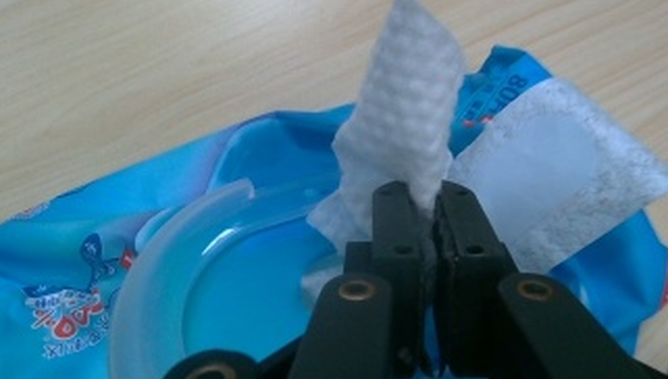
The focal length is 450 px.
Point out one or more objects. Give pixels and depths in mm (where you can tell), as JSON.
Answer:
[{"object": "white wipe", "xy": [404, 96]}, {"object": "blue wipes packet", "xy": [61, 284], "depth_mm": 121}]

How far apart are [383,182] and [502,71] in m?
0.06

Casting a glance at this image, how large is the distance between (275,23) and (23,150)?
11.8 centimetres

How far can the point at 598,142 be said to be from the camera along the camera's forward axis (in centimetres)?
8.5

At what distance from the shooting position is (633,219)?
0.11 meters

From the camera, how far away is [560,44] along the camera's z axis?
222 mm

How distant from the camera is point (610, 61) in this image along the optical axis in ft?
0.71

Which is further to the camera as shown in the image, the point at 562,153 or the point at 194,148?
the point at 194,148

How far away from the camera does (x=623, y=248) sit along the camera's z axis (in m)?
0.11

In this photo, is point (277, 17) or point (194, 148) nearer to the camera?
point (194, 148)

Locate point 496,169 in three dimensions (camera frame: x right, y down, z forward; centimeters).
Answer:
(3.7, -0.5, 10.1)

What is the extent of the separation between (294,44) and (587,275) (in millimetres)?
162

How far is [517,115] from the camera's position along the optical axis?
9.9 cm

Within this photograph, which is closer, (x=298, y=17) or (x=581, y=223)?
(x=581, y=223)

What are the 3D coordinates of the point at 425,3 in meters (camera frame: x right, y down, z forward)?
(0.048, -0.097, 0.231)

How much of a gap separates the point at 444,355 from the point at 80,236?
0.09m

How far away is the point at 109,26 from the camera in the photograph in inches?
8.54

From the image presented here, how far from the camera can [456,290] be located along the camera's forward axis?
0.07 meters
